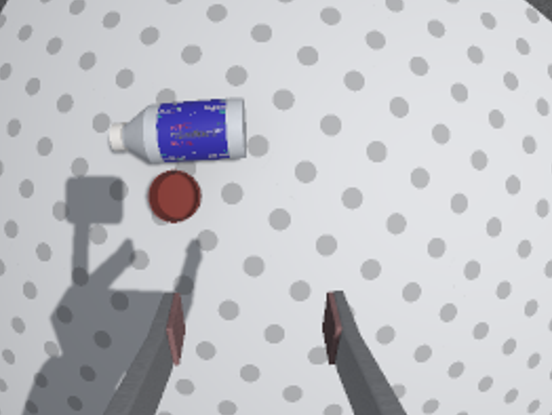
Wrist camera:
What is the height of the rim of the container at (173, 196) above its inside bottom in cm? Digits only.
2.3
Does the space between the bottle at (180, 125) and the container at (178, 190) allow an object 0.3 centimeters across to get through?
yes
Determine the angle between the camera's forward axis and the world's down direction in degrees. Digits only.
3
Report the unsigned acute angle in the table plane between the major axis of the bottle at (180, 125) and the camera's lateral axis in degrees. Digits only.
2
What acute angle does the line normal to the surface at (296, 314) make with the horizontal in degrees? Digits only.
90
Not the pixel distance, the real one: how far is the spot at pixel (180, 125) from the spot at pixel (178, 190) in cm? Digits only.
8.3
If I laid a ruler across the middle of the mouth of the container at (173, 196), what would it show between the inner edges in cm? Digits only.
5.2
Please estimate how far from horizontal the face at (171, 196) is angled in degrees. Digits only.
1
